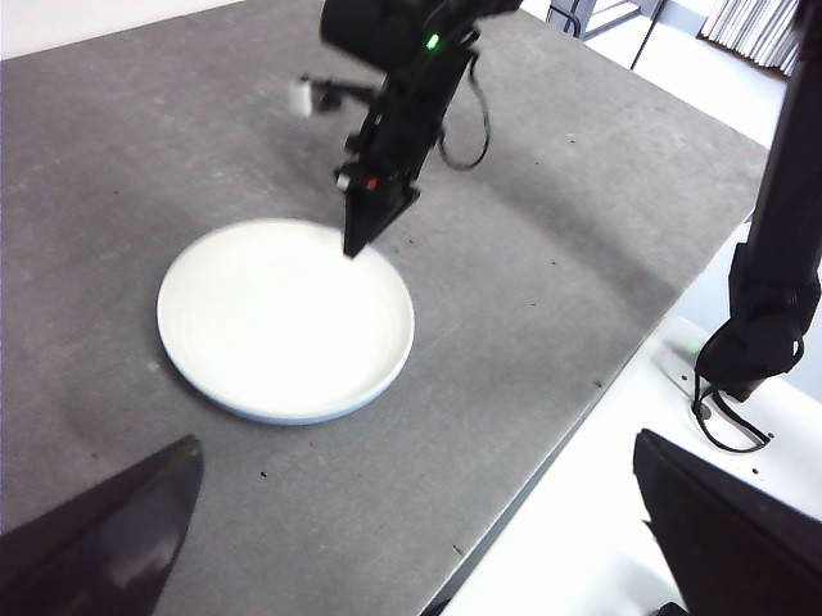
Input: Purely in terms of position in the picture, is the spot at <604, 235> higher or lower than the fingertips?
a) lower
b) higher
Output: b) higher
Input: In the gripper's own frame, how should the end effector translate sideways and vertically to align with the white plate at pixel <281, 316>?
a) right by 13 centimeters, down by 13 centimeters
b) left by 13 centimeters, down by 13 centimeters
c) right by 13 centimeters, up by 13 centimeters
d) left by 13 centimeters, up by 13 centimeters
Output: b) left by 13 centimeters, down by 13 centimeters
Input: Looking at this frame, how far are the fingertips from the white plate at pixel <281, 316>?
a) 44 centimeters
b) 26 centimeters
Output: a) 44 centimeters
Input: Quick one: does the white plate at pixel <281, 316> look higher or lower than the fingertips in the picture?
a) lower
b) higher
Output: b) higher
